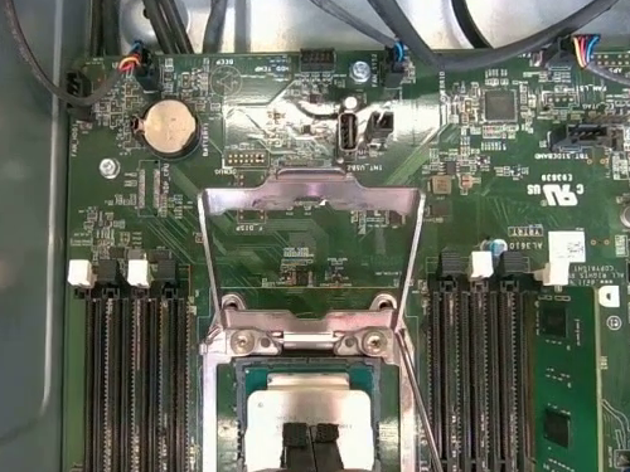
Any idea how far the spot at pixel (354, 288) is from the cpu cover seen at (311, 189)? (Unit: mm) Format: JSON
=> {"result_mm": 39}
Any idea how far the spot at pixel (401, 387) is from the spot at pixel (255, 144)? (Unit: mm) Format: JSON
=> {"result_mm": 103}
Any idea how far the spot at pixel (446, 134) is from the spot at pixel (177, 45)? (Unit: mm) Format: JSON
=> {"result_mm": 112}
